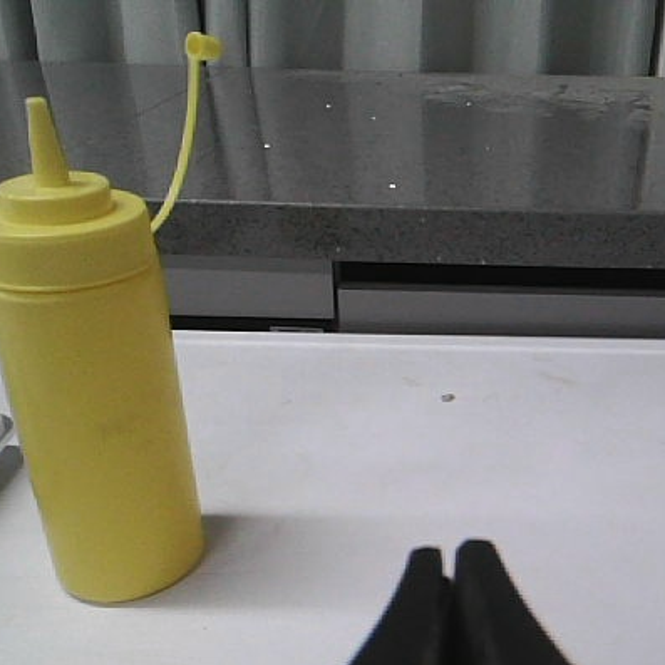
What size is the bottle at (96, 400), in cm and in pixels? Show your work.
Real span ≈ 19.9 cm
Edge pixels: (29, 100), (141, 595)
Span in the image = √((141 − 29)² + (595 − 100)²) = 508 px
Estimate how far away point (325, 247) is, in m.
0.56
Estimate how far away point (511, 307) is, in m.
0.59
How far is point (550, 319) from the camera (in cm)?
59.4
